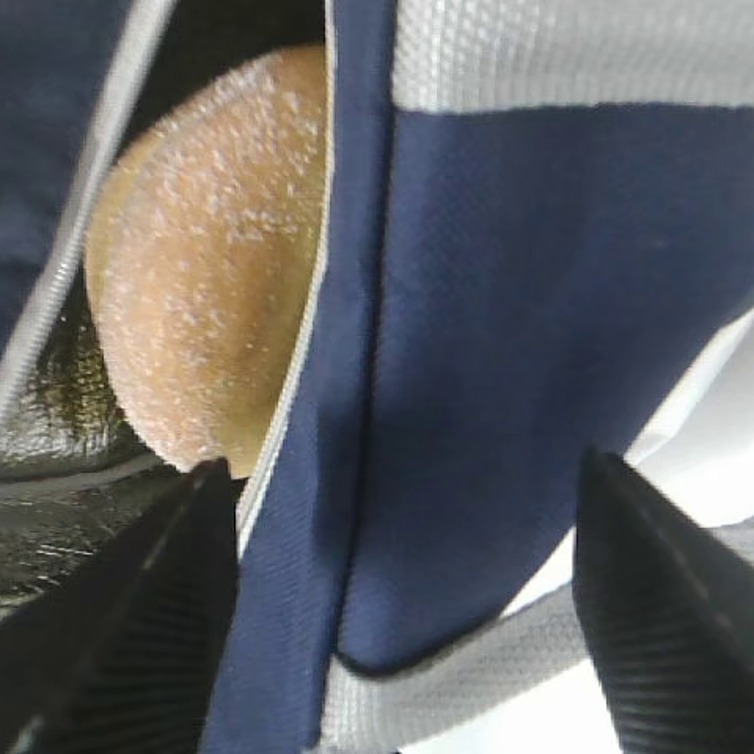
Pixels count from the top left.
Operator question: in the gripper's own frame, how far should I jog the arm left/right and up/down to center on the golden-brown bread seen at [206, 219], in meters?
0.037 m to the left, 0.034 m up
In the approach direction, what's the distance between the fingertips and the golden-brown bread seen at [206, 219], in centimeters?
4.8 cm
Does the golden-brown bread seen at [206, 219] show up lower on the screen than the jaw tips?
no
